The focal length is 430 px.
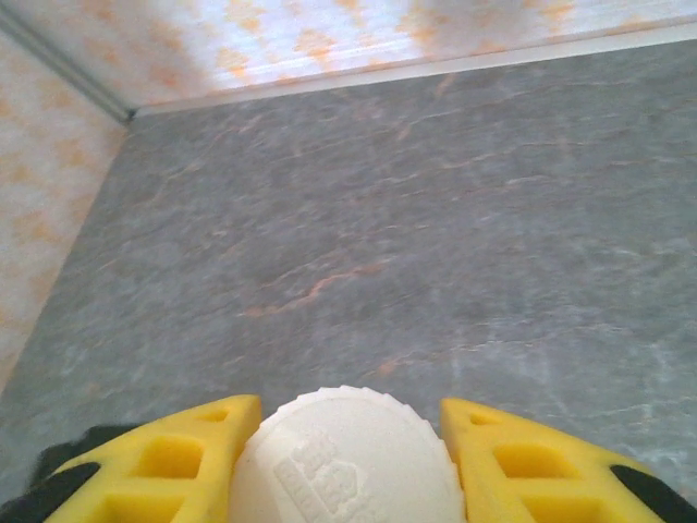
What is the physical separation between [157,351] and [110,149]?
1.523 feet

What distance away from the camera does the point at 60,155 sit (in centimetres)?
69.7

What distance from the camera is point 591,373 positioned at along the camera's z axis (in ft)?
1.042

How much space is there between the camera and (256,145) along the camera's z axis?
57.5cm

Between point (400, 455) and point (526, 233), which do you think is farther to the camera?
point (526, 233)

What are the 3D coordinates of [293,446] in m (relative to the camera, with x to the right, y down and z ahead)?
(-0.011, 0.034, 0.077)

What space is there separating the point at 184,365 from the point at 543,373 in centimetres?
36.7

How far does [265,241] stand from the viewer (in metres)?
0.499

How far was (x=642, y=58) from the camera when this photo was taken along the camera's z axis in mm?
405

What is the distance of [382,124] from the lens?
1.642 feet

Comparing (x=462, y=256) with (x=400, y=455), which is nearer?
(x=400, y=455)

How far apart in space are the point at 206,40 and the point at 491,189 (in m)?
0.451

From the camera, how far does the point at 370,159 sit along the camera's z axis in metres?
0.486

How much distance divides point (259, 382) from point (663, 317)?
0.353 m

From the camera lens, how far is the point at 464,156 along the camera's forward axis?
0.439 metres

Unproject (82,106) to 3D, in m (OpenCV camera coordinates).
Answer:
(-0.464, -0.260, 0.723)

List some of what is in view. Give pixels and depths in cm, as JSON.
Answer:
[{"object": "ribbed cap", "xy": [346, 469], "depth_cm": 7.4}]

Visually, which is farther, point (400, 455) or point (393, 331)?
point (393, 331)
